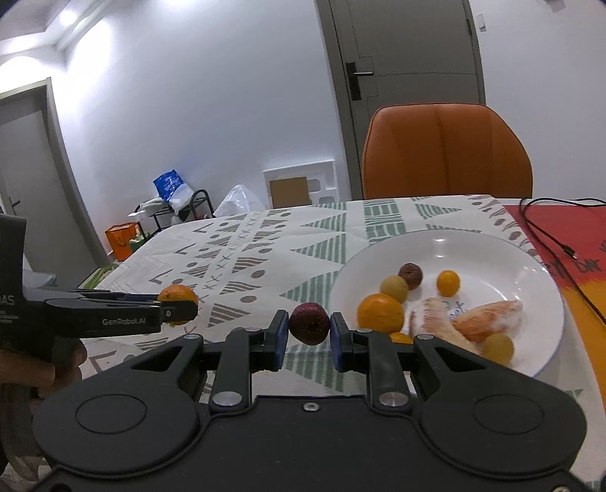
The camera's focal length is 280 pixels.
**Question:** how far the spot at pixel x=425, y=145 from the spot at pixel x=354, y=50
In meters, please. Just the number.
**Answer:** 1.04

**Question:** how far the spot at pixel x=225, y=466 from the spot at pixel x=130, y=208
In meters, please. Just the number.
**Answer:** 2.64

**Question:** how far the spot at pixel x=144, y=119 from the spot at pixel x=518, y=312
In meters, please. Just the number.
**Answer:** 2.30

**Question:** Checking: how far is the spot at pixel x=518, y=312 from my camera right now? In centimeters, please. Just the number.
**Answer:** 18

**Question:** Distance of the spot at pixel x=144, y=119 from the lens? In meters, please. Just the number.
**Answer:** 1.68

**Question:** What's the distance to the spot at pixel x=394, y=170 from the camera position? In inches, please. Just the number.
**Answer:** 25

